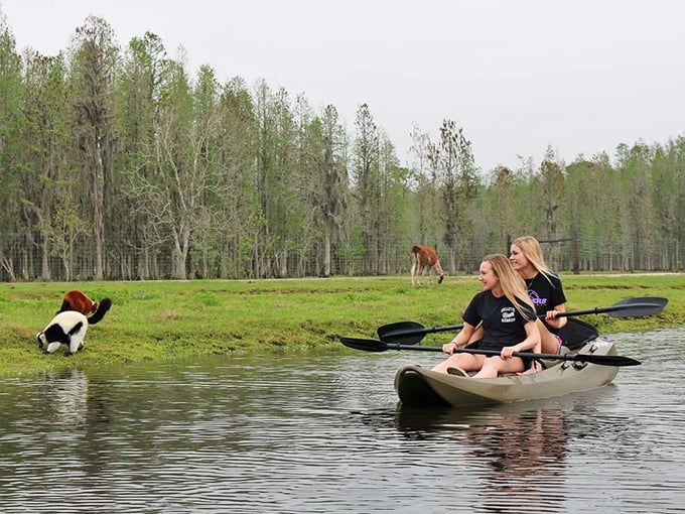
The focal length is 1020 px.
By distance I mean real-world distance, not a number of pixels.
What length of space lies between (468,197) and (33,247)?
30.2 metres

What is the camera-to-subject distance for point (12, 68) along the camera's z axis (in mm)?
58875

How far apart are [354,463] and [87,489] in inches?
95.5

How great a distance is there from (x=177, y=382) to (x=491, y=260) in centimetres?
547

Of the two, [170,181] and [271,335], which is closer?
[271,335]

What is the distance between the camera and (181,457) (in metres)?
9.68

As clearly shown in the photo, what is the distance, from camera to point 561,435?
35.3 ft

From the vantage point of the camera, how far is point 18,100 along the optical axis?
58562 millimetres

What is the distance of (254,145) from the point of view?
221 feet

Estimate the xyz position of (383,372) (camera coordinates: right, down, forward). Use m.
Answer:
(0.69, 1.94, 17.22)

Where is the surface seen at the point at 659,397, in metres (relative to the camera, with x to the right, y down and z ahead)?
(4.25, 1.88, 13.70)

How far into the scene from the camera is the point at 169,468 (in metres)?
9.14

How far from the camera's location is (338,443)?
10352 mm

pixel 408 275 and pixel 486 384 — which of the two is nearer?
pixel 486 384

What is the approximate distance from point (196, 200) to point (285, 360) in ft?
136

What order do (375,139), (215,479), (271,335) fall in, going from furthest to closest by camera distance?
(375,139) → (271,335) → (215,479)

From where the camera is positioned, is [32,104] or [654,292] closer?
[654,292]

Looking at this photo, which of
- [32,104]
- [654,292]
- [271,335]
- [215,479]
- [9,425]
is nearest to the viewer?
[215,479]

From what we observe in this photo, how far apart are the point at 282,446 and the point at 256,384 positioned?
5179mm

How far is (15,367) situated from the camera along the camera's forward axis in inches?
680

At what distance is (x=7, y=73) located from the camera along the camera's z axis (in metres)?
58.7

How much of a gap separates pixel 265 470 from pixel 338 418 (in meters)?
3.15

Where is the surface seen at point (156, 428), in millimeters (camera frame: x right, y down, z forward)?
(-2072, 1915, 11391)
